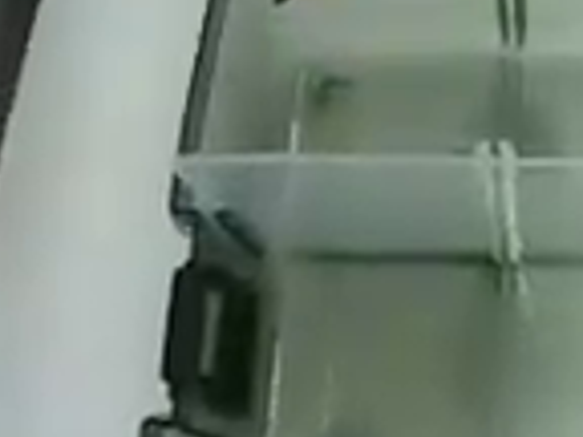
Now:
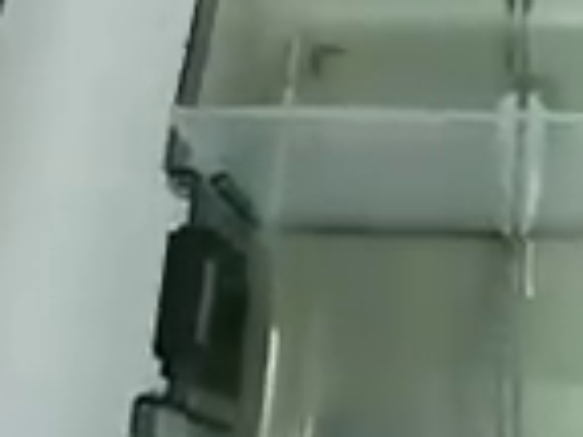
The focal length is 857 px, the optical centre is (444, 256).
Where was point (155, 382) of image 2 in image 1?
[163, 405]
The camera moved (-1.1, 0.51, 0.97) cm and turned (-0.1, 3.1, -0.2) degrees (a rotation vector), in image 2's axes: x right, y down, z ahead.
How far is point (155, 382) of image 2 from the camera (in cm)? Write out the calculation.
Match in image 1: (163, 405)
Lens distortion: too large to triangulate
Depth ≈ 17.0 cm
